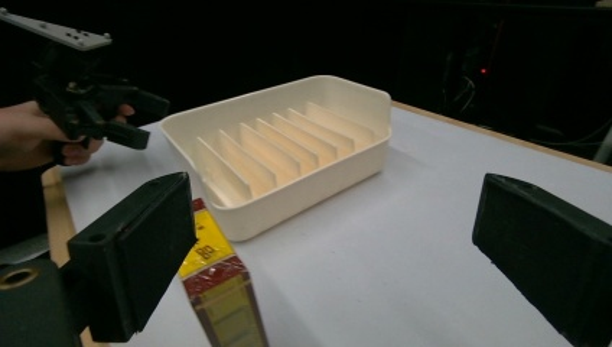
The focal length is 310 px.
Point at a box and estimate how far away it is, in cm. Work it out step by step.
Location: (218, 289)
Edges: (185, 291), (245, 267)
Apparent size = sqrt((245 - 185)**2 + (291 - 267)**2) = 65 px
Actual size ~ 2.3 cm
Depth = focal length * actual size / apparent size = 310 * 2.3 / 65 = 11.0 cm
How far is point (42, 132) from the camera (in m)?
0.324
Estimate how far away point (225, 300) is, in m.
0.121
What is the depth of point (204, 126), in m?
0.358
